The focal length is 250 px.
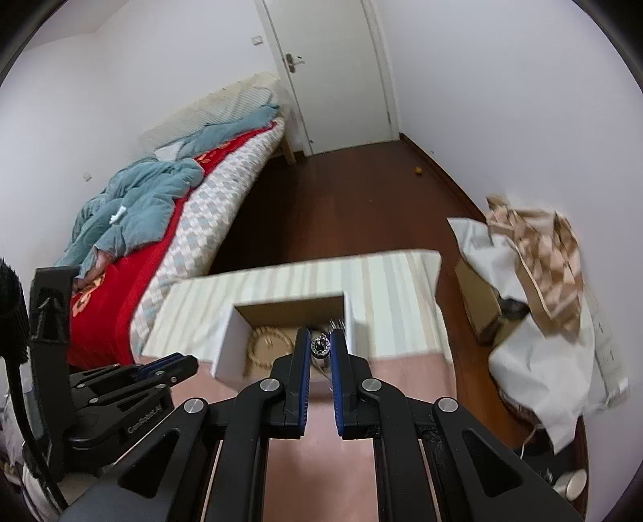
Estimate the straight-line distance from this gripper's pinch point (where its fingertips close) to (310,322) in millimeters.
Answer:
254

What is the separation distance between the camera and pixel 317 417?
0.940 ft

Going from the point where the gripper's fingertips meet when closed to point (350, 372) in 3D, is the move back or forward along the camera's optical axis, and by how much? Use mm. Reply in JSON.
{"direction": "back", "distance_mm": 45}

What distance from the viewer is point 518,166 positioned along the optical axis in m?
0.606

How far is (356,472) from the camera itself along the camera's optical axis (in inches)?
8.82

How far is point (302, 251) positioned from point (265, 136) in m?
0.828

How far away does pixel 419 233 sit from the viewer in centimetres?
114.5

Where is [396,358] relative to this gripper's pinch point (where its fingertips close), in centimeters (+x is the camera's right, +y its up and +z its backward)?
(10.5, -8.3, -18.9)

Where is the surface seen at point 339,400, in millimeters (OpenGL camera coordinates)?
(7, -42, -74)

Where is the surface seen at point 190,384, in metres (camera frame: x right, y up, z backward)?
(-0.223, -0.193, -0.356)

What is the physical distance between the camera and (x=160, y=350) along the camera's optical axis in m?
0.421

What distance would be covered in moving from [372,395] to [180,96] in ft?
8.796

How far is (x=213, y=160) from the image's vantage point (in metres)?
1.174

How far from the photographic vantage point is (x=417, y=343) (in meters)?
0.326

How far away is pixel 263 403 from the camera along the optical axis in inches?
2.62

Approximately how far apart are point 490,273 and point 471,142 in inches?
28.07

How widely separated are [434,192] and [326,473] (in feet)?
4.968

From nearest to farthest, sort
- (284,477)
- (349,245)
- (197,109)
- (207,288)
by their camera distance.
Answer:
1. (284,477)
2. (207,288)
3. (349,245)
4. (197,109)

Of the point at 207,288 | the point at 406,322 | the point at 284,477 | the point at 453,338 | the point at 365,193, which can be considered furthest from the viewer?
the point at 365,193

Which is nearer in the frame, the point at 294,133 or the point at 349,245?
the point at 349,245

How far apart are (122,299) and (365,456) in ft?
2.059

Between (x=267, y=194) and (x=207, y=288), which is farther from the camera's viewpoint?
(x=267, y=194)

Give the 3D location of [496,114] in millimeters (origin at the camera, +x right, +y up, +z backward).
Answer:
(664, 597, -606)

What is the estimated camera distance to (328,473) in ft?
0.754

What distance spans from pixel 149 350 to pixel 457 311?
3.146ft

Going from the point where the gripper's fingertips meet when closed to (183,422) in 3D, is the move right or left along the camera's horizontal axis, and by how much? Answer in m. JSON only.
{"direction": "left", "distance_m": 0.040}

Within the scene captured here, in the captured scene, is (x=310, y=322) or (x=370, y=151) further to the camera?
(x=370, y=151)
